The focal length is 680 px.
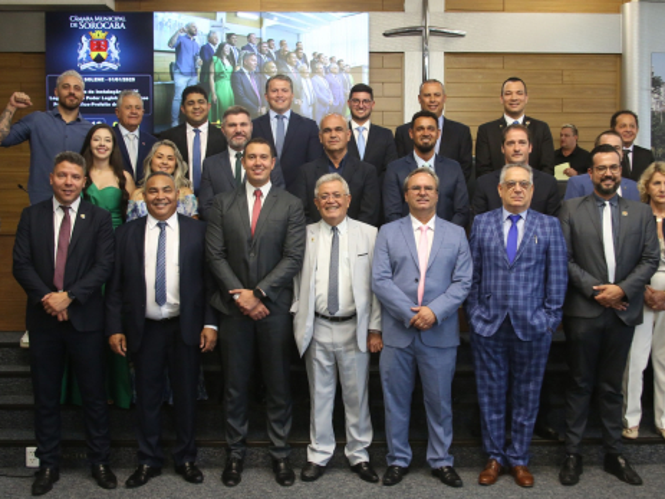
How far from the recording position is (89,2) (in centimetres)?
665

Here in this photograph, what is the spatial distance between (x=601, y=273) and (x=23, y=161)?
5.85 meters

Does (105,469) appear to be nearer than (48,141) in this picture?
Yes

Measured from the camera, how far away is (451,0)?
23.1ft

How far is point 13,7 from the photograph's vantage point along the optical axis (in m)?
6.85

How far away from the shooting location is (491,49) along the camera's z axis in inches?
273

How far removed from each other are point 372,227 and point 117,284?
1.40m

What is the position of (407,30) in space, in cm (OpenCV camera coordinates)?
(75, -217, 673)

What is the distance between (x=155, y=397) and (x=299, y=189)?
145cm

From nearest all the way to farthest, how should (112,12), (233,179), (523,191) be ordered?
(523,191) < (233,179) < (112,12)

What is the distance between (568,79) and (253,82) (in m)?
3.23

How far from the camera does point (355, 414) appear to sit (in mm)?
3632

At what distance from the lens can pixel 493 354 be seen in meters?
3.49

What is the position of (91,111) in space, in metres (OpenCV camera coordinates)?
(-2.35, -1.35, 6.78)

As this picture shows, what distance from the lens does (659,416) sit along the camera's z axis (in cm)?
379

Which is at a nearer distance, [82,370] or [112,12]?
[82,370]

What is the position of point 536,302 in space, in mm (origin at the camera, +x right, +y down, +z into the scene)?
(1043, 272, 3421)

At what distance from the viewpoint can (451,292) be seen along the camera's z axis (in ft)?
11.3

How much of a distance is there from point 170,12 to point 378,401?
4.51 meters

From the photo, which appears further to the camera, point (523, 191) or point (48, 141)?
point (48, 141)

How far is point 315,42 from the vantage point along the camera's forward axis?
22.2 feet

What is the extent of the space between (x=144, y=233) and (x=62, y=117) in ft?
4.31

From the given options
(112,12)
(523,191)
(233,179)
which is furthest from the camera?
(112,12)
